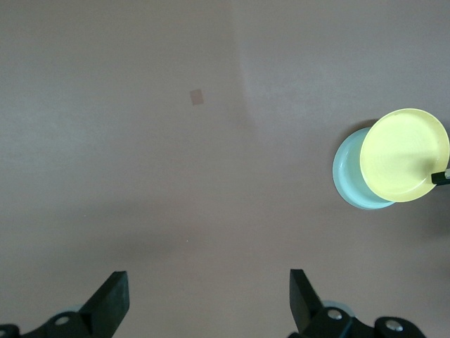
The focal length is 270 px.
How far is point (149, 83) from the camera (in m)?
0.549
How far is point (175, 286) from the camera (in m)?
0.599
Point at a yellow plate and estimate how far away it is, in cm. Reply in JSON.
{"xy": [405, 148], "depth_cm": 47.8}
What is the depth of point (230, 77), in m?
0.555
